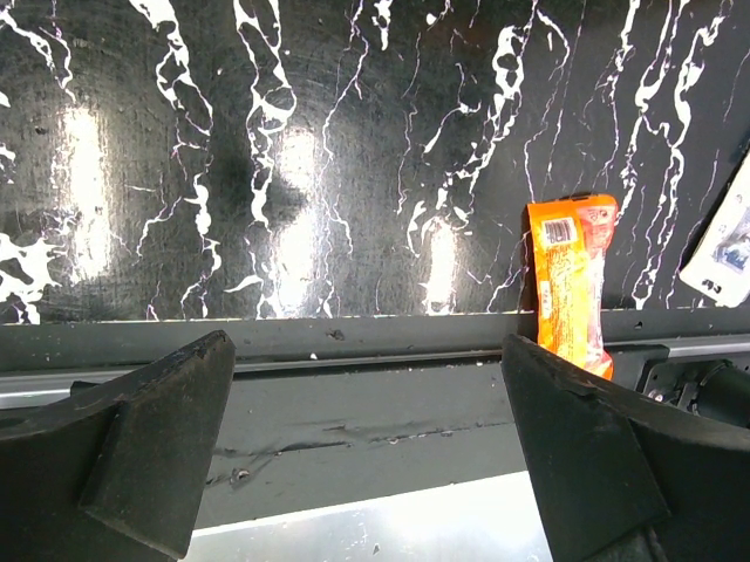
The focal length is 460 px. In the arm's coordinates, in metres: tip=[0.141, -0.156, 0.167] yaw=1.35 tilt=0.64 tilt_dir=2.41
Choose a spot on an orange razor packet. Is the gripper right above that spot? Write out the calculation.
Orange razor packet: pixel (571, 228)
Where the gripper would land: (286, 240)
Gap right in the image ≈ 0.210 m
Gap up in the image ≈ 0.001 m
Image right, in the arm's axes = (cos(yaw), sin(yaw)) = (cos(1.35), sin(1.35)) = (0.219, 0.976)
Image up, in the arm's axes = (-sin(yaw), cos(yaw)) = (-0.976, 0.219)
Move = gap right × image right + gap up × image up = 0.210 × (0.219, 0.976) + 0.001 × (-0.976, 0.219) = (0.045, 0.205) m
New position = tip + move = (0.141, -0.156) + (0.045, 0.205) = (0.186, 0.049) m
Length of the move = √(0.045² + 0.205²) = 0.210 m
Lined up (within 0.02 m)? 0.210 ≥ 0.02, so no
